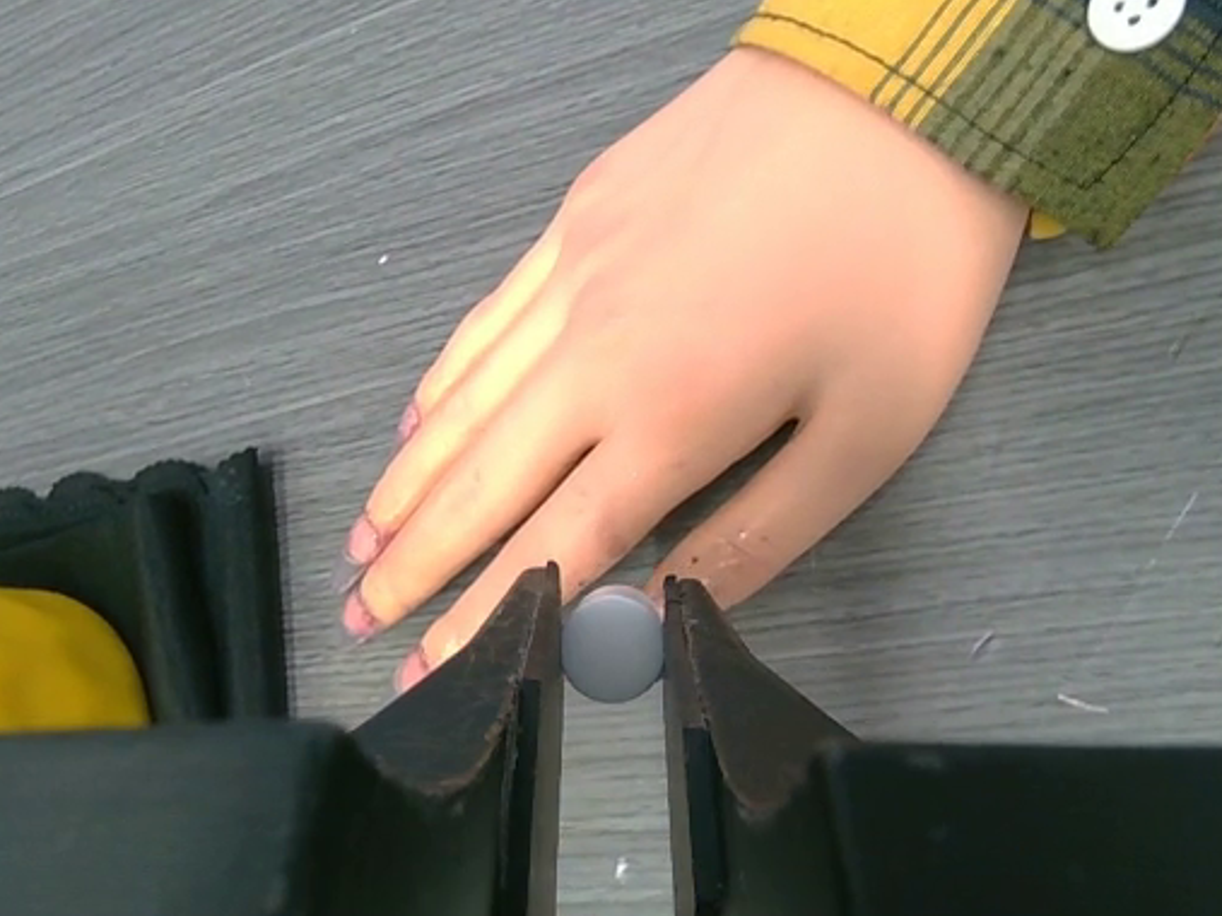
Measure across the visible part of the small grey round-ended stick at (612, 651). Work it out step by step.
Actual span ~ 1.6 cm
Edges: (612, 586), (612, 702)
Span in pixels = 702 - 586 = 116 px
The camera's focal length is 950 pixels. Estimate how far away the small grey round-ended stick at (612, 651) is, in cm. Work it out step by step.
Depth = focal length * actual span / span in pixels = 950 * 1.6 / 116 = 13.1 cm
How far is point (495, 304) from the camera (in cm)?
19.9
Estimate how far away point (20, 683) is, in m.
0.202
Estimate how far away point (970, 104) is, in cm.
14.4
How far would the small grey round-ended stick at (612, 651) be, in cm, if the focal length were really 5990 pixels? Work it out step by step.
Depth = focal length * actual span / span in pixels = 5990 * 1.6 / 116 = 82.6 cm
